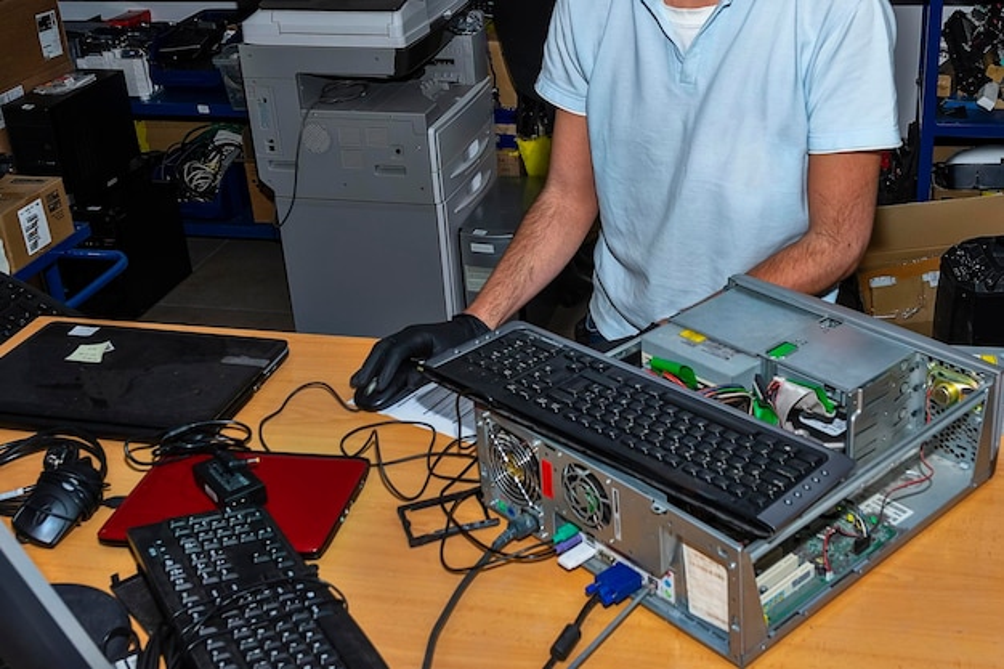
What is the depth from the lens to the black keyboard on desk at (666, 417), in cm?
110.4
